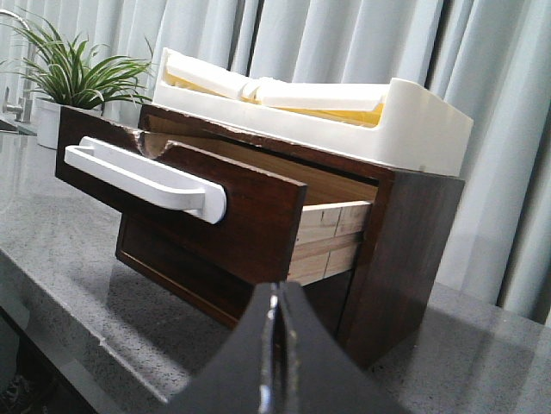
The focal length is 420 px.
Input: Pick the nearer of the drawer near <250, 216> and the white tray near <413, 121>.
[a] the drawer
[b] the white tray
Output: [a] the drawer
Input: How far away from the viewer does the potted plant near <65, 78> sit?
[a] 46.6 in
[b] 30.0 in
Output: [a] 46.6 in
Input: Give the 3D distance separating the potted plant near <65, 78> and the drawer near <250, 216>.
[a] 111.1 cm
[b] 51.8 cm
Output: [a] 111.1 cm
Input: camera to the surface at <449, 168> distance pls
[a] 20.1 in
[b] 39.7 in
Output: [a] 20.1 in
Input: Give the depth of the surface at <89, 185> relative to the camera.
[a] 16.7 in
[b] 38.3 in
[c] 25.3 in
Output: [a] 16.7 in
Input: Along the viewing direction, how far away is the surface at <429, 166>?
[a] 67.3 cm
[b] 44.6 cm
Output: [b] 44.6 cm
